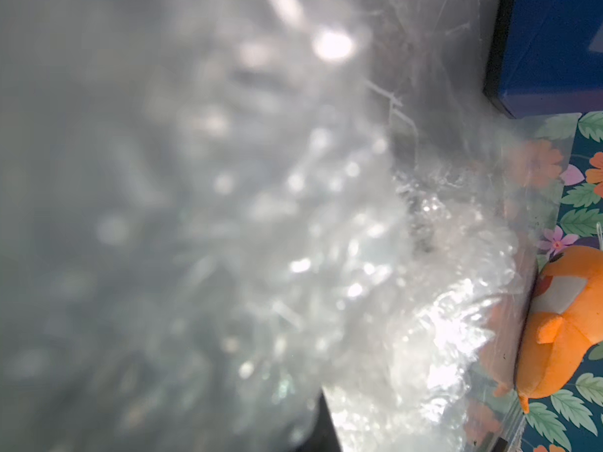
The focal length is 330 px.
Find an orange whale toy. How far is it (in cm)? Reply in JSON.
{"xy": [584, 283], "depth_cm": 42.1}
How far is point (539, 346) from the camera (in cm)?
43.7
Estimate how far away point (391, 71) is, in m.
0.116
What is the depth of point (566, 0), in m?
0.170
